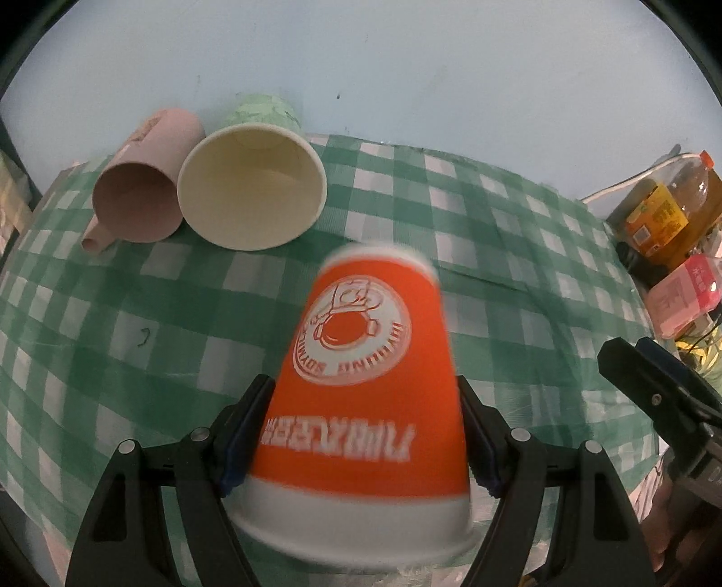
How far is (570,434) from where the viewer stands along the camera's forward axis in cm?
14.7

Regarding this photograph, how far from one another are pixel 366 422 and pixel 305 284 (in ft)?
0.360

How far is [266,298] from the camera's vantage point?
6.18 inches

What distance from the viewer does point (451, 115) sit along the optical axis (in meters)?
0.227

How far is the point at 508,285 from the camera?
0.199 metres

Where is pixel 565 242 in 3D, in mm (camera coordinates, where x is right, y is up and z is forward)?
(241, 71, 253)

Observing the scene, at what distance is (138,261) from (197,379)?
0.102 metres

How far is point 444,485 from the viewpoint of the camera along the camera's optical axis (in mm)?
62

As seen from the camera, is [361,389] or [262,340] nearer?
[361,389]

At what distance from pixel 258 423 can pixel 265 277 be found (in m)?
0.100

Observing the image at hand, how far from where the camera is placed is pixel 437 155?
268mm

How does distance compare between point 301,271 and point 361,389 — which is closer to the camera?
point 361,389

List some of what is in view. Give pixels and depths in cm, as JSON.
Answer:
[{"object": "green cup", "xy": [253, 181], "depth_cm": 17.0}, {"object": "pink mug", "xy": [140, 190], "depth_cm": 15.3}, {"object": "orange paper cup", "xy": [361, 389], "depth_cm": 7.9}, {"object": "green checked tablecloth", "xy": [497, 271], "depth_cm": 20.3}]

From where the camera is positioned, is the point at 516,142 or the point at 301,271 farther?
the point at 516,142

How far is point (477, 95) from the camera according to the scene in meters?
0.201

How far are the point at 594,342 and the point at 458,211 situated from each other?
185 mm

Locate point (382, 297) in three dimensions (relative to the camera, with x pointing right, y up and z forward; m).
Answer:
(0.009, 0.002, 0.102)

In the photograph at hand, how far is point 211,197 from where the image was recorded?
14.3 cm
